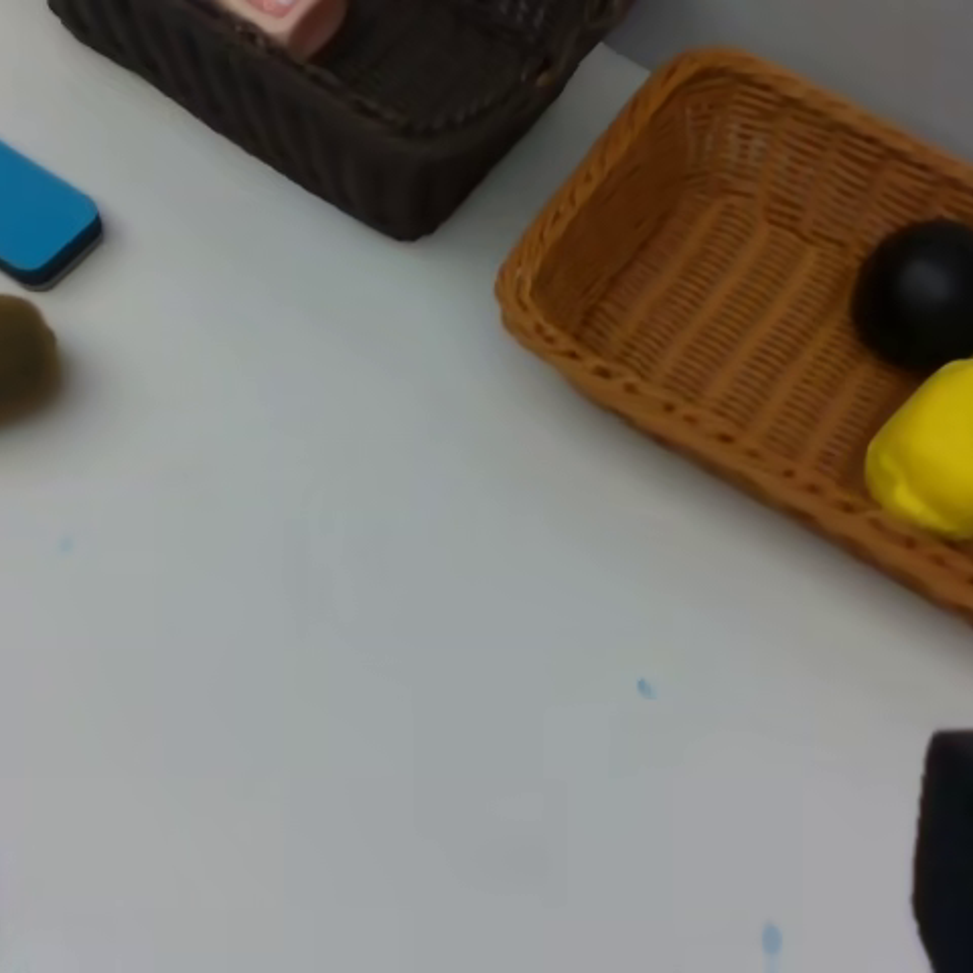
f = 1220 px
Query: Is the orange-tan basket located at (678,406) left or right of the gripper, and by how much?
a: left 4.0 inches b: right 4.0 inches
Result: b
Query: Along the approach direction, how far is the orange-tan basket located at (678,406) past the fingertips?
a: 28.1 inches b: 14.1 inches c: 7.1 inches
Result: b
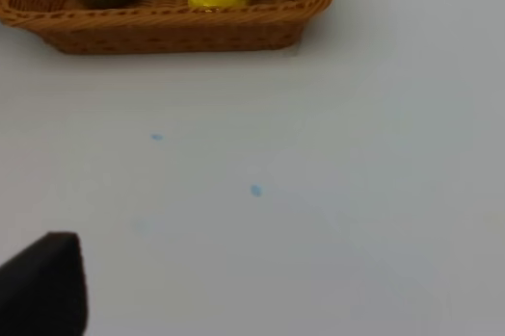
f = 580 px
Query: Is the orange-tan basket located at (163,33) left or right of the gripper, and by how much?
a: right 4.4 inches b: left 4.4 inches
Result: b
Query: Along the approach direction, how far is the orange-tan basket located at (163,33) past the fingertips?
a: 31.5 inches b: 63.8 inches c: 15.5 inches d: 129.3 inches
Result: c
